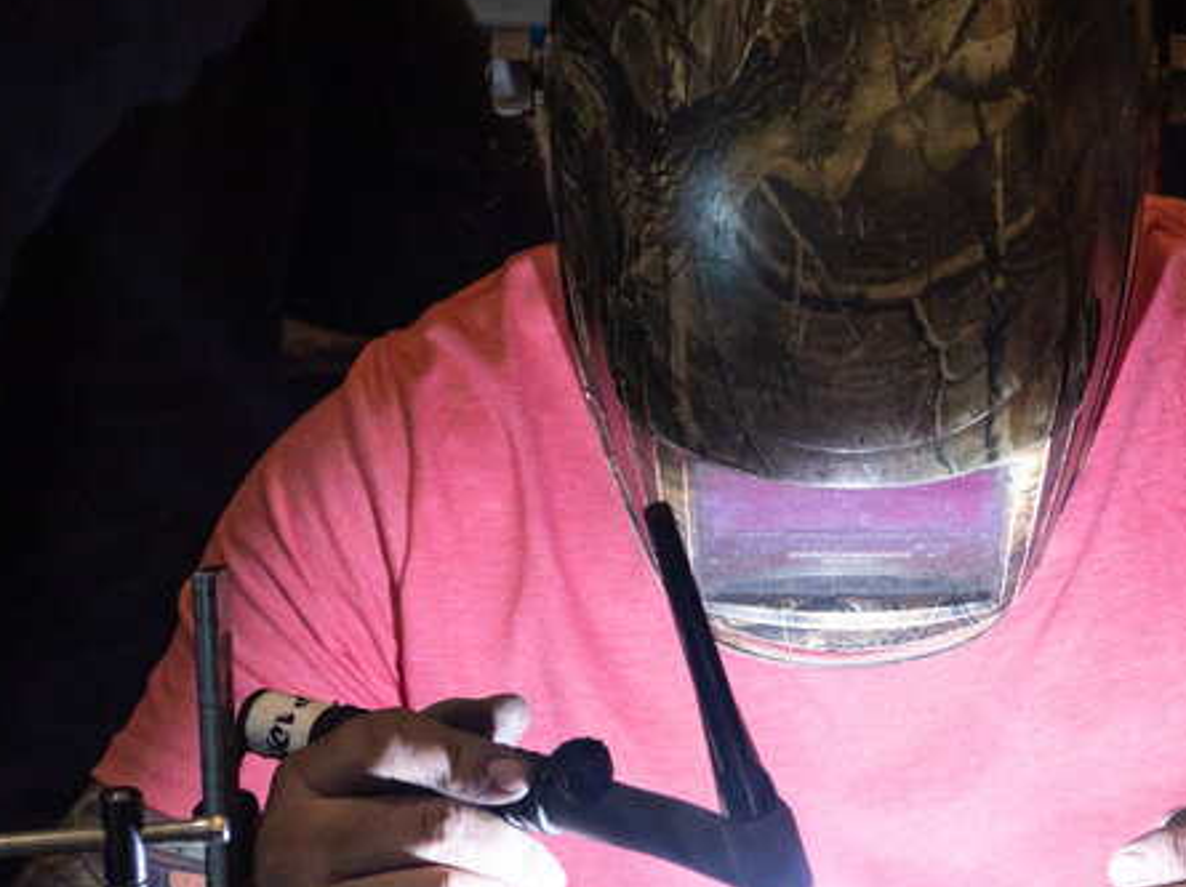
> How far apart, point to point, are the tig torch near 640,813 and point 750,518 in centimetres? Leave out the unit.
10.5
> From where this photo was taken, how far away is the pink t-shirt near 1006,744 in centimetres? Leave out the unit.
129.1
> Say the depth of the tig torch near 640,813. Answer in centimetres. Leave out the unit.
98.4
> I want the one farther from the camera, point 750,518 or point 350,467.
point 350,467
